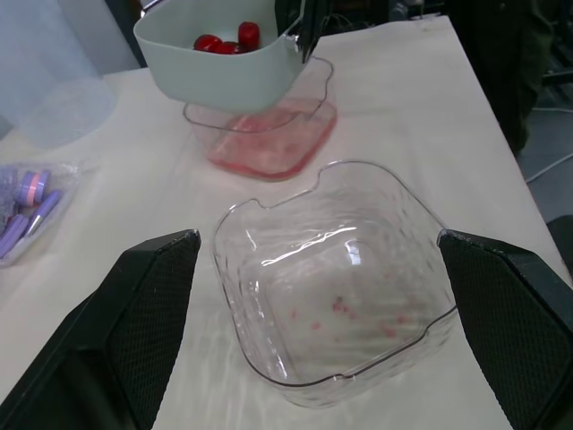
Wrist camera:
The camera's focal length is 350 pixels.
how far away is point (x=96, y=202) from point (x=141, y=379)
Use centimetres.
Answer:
44.5 centimeters.
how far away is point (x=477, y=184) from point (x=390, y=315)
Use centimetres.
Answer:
15.7 centimeters.
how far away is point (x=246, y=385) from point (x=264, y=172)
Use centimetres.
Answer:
23.1 centimeters.
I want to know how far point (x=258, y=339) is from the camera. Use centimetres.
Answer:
27.1 centimeters.
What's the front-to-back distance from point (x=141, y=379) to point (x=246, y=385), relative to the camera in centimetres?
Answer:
18.5 centimeters.
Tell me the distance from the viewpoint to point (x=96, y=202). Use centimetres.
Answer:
44.9 centimeters.
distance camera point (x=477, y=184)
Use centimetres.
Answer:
32.4 centimeters.
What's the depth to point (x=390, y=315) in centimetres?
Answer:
25.8 centimeters.
